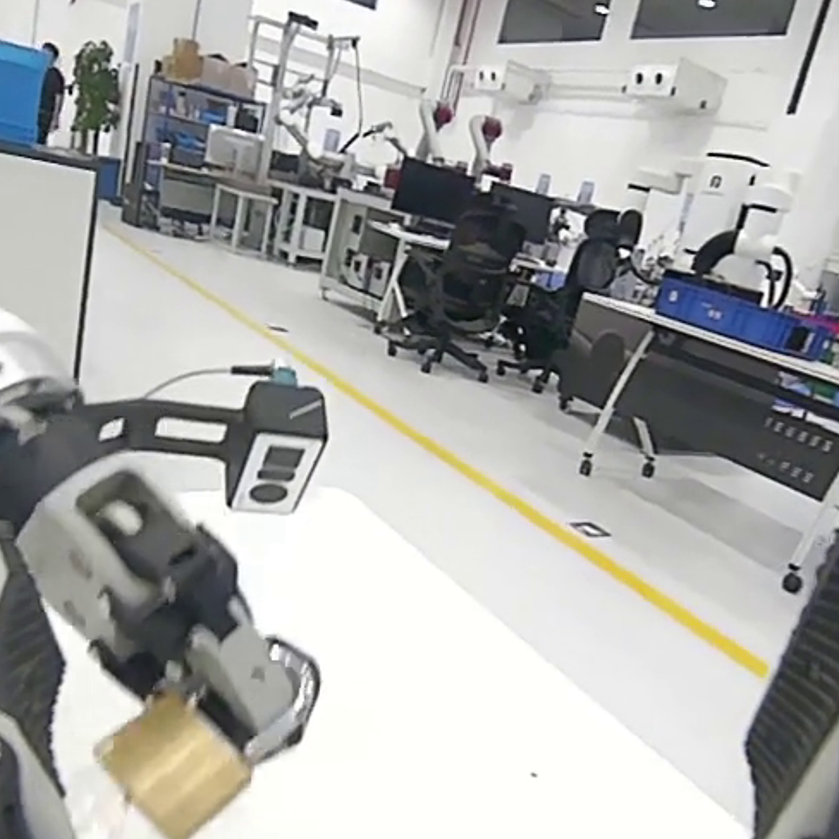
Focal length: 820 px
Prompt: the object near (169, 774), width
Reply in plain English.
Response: Something like 45 millimeters.

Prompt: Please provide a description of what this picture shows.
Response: The picture shows a robotic gripper holding a gold-coloured object above a white surface, with a laboratory containing desks, office chairs, monitors and robotic arms in the background.

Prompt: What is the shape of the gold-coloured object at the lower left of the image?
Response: It is block-shaped, with a roughly rectangular outline.

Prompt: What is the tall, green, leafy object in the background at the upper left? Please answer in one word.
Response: Plant

